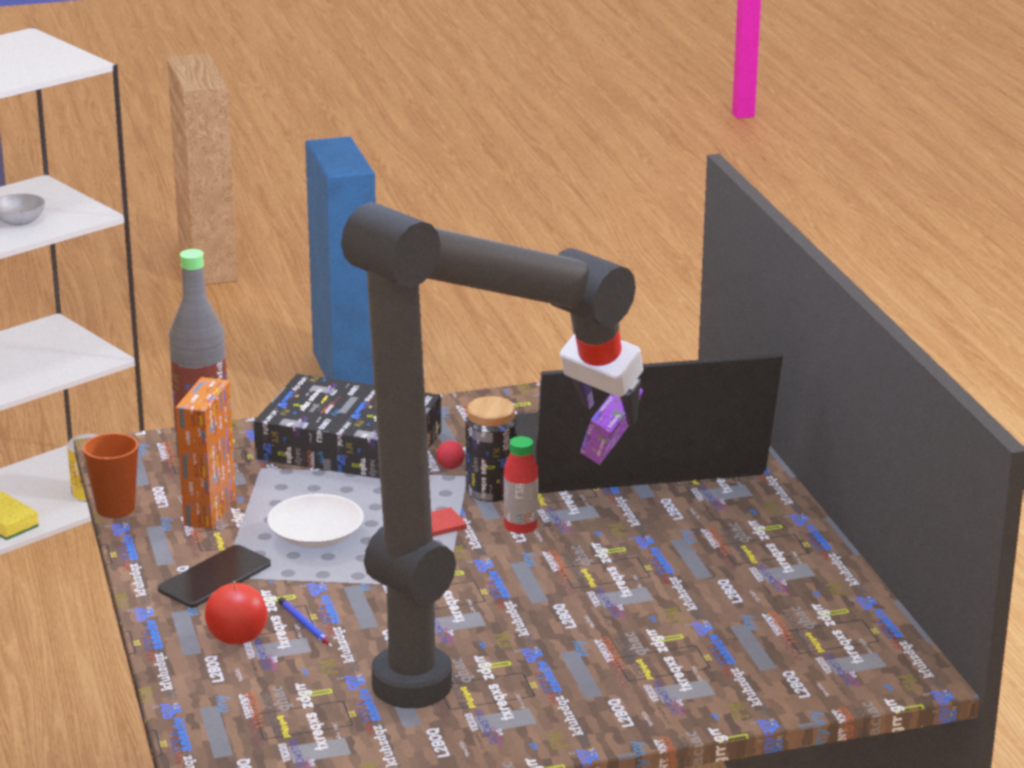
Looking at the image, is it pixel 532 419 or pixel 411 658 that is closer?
pixel 411 658

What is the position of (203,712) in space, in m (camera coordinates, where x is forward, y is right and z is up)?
(2.680, -0.356, -0.379)

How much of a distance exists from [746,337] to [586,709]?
0.809 m

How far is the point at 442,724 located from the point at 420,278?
54.3 centimetres

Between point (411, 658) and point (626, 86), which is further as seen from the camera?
point (626, 86)

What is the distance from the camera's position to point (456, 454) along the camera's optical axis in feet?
10.464

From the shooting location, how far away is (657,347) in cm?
500.5

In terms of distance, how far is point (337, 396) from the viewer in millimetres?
3274

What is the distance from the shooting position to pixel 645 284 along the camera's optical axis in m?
5.306

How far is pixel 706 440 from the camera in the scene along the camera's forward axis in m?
3.141

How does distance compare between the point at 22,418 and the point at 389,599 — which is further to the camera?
the point at 22,418

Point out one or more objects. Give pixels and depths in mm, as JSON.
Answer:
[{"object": "box", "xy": [206, 452], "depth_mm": 3007}]

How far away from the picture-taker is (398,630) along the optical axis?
8.743ft

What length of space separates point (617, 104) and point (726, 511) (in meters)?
3.430

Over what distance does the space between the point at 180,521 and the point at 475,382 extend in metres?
1.817

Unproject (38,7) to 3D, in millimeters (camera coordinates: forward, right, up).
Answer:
(7189, -1466, 1166)

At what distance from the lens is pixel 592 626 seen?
9.350 feet

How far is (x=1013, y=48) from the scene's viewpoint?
686.6 centimetres
